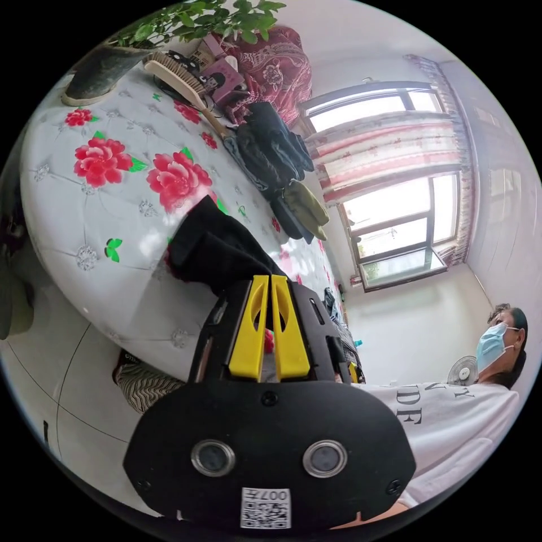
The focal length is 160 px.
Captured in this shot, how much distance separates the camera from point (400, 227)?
2.099m

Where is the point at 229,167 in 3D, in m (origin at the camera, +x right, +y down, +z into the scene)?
(-0.177, -0.439, 0.550)

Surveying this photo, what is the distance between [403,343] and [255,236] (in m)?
2.811

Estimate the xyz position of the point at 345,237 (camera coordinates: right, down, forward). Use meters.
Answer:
(1.150, -0.596, 2.332)

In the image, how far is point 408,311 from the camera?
205.1cm

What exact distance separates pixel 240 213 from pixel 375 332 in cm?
282.2

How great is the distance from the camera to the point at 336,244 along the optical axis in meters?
2.434

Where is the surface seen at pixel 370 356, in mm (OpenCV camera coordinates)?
(1625, 1361, 2148)

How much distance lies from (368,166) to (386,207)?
0.869 m

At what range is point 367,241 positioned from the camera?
2.475 metres

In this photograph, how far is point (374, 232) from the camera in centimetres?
232.0

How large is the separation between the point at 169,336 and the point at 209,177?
1.526 feet

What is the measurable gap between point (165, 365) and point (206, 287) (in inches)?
7.45

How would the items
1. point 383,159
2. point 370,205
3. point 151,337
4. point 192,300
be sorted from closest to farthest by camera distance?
point 151,337 → point 192,300 → point 383,159 → point 370,205

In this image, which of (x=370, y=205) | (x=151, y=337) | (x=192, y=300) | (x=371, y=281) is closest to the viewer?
(x=151, y=337)

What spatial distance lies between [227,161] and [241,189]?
0.451 feet

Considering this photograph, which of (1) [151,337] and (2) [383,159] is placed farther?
(2) [383,159]

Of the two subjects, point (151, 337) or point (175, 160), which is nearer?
point (151, 337)

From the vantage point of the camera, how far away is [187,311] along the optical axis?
28.3 centimetres

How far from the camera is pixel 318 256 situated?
167.6 centimetres

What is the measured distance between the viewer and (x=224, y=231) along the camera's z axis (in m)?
0.406

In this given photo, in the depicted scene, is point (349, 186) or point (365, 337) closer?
point (349, 186)

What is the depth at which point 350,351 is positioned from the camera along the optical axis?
1.067 metres
